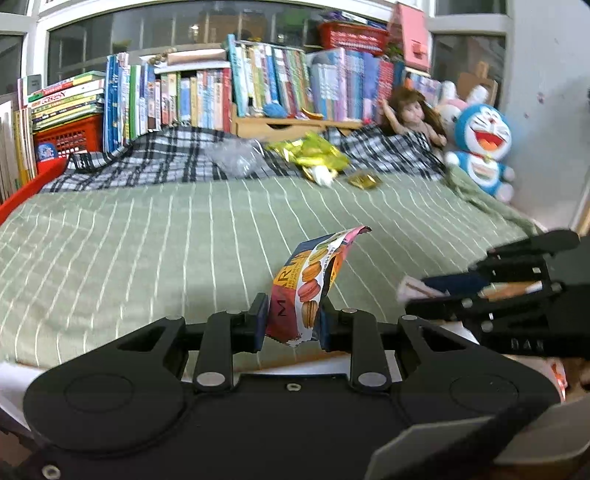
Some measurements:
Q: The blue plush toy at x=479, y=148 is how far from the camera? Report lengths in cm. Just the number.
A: 54.7
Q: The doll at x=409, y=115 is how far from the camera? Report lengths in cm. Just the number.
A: 67.0
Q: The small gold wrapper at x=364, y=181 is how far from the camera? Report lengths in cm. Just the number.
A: 50.0
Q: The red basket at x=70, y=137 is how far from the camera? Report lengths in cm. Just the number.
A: 51.0
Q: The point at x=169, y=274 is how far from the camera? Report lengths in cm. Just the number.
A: 26.6
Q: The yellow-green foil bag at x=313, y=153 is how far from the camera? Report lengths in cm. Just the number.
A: 49.9
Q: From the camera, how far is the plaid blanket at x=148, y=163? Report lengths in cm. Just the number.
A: 57.3
